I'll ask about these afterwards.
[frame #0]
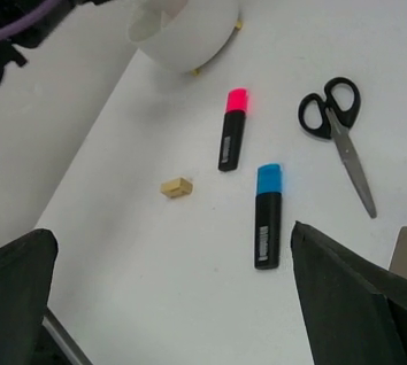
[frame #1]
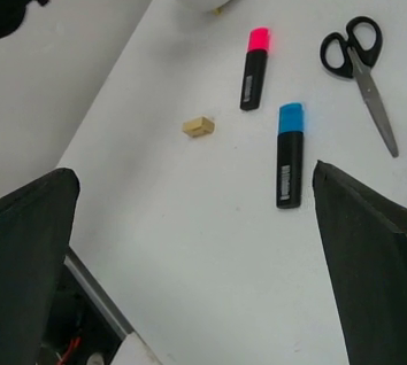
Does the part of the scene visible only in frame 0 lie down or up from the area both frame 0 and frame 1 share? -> up
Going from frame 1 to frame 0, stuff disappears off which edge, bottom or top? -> bottom
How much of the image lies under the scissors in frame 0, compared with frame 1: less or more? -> less
